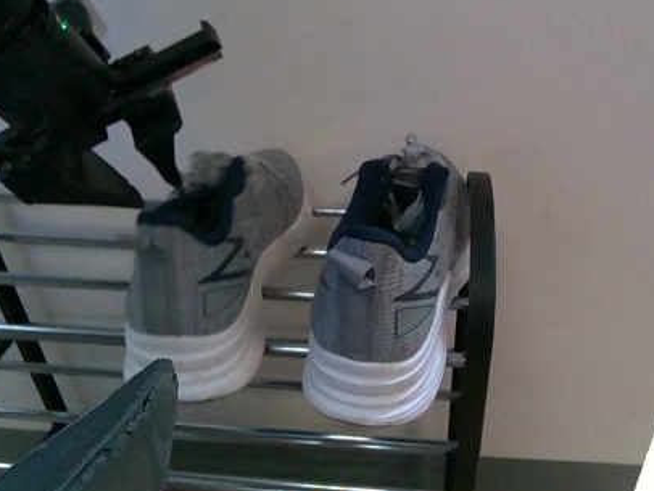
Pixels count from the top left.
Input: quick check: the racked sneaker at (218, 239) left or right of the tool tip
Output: left
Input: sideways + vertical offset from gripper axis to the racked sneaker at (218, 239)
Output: left by 10.9cm, down by 11.6cm
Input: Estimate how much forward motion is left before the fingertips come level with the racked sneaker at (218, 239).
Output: 24.5cm
